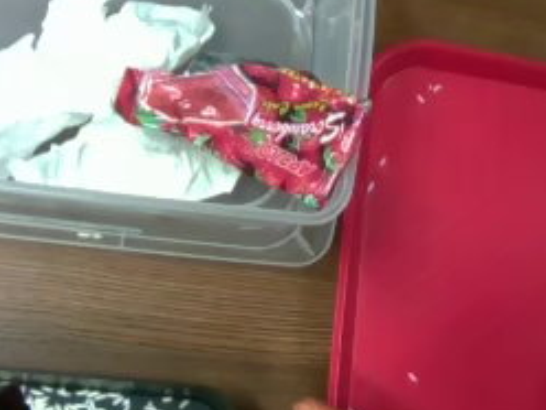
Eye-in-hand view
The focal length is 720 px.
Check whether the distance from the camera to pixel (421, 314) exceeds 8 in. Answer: Yes
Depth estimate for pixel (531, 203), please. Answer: Roughly 44.8 cm
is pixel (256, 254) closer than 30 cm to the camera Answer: No
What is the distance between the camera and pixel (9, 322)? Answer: Roughly 40.2 cm
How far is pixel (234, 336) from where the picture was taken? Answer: Roughly 41.3 cm
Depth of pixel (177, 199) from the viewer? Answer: Roughly 40.4 cm
